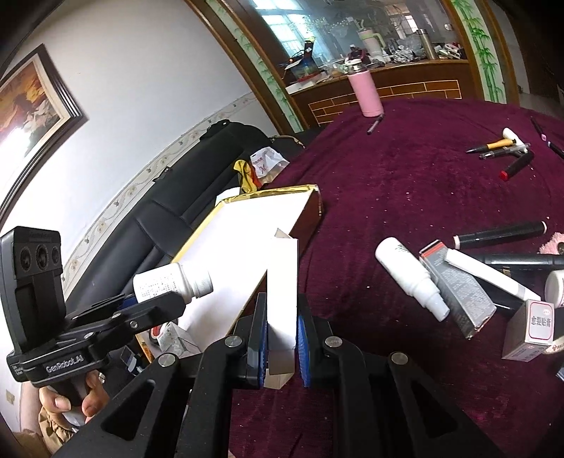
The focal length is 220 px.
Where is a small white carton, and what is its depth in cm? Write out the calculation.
Location: (281, 299)
Edge pixels: (267, 309), (297, 310)
Size in pixels = √((297 − 267)² + (310 − 309)²) = 30 px
True size ≈ 1.4 cm
Distance from the camera = focal length × true size / size in pixels = 220 × 1.4 / 30 = 10.3 cm
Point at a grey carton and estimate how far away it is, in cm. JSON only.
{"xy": [458, 290], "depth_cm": 12.8}
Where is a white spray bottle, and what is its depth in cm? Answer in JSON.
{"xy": [410, 278], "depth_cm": 16.6}
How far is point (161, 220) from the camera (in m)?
1.01
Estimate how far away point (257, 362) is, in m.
0.07
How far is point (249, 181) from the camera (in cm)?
127.4
